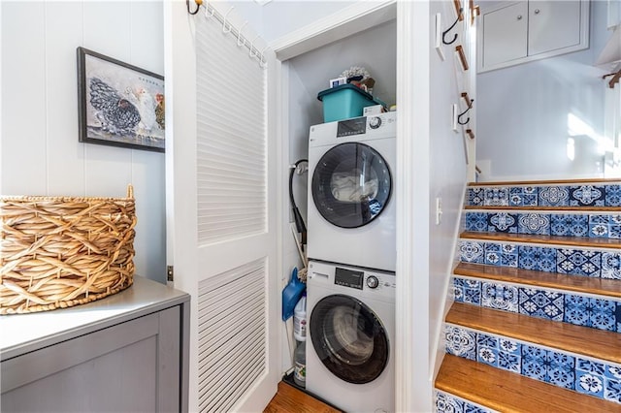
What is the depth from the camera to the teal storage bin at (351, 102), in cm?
162.3
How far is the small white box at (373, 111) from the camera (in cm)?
153.1
